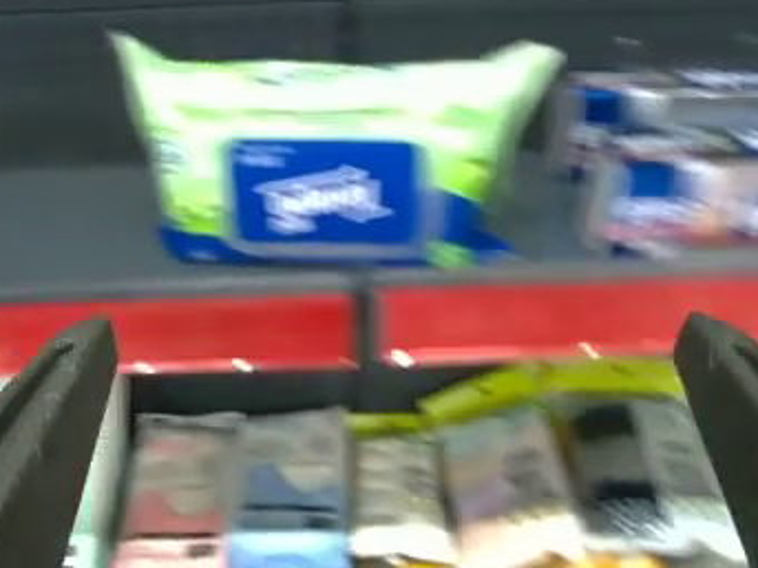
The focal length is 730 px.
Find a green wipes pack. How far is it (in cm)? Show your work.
Pixel: (330, 162)
Endpoints: (149, 147), (506, 155)
Size in the image = √((506 − 149)² + (155 − 147)²) = 357 px
Real size ≈ 17.7 cm
Depth = focal length × real size ÷ size in the image = 730 × 17.7 ÷ 357 = 36.2 cm
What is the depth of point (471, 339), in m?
0.392
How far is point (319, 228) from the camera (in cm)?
38.1
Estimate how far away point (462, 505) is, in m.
0.734
